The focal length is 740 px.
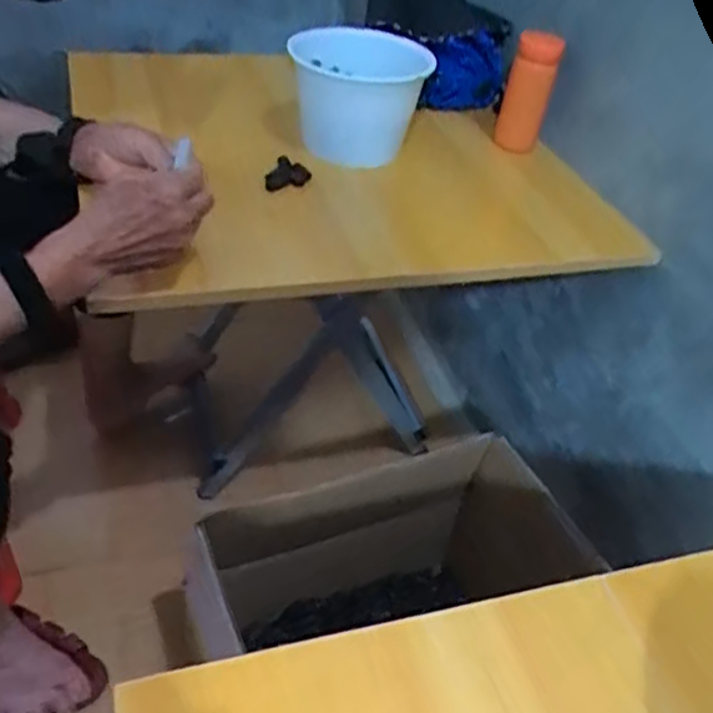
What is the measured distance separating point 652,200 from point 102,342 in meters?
0.835

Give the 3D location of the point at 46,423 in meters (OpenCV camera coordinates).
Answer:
(-0.556, 0.120, 1.331)

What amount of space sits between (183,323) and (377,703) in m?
0.949

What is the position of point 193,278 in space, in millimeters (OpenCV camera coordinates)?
(-157, -75, 713)

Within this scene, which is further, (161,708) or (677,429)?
(677,429)

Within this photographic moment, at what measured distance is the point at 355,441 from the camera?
128.0cm

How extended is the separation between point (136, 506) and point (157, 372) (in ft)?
0.724

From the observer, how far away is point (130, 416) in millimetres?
1218

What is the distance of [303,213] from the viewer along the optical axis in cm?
88.5

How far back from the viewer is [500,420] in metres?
1.238

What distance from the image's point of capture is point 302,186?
2.881 feet

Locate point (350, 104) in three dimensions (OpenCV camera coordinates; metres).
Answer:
(-0.006, -0.292, 0.858)

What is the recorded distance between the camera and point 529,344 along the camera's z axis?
115.5cm

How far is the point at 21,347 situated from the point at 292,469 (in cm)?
50.6

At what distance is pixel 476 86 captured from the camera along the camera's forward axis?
105.9cm

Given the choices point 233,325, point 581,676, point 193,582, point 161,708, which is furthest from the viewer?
point 233,325

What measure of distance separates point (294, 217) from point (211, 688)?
1.948ft

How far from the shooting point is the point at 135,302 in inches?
25.78

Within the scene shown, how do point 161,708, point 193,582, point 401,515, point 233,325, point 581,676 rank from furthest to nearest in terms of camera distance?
1. point 233,325
2. point 401,515
3. point 193,582
4. point 581,676
5. point 161,708

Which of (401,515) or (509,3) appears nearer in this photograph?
(401,515)

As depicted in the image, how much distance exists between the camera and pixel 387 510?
0.892m

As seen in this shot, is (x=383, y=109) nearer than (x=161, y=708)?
No

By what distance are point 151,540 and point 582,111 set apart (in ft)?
2.759
